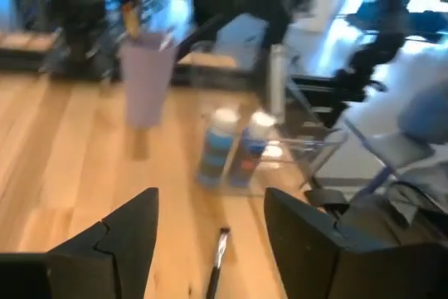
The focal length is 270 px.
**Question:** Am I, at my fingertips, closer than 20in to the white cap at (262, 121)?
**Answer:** yes

